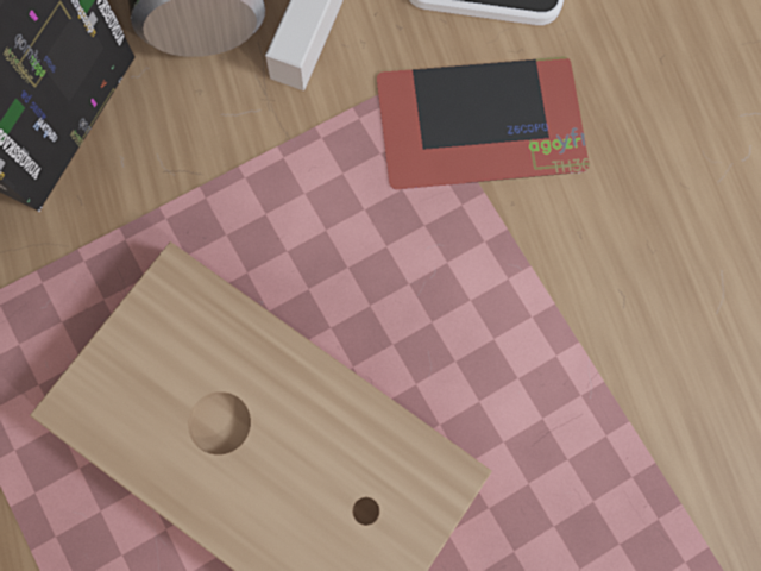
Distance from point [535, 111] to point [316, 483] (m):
0.18m
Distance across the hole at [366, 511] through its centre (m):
0.01m
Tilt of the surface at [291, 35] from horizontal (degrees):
0°
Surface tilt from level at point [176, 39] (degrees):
90°
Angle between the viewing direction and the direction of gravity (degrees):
13°
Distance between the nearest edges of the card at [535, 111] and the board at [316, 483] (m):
0.07m
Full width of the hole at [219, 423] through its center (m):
0.02m
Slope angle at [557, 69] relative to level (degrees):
0°
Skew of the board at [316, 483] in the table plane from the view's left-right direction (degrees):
35°
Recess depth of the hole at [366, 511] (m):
0.01m
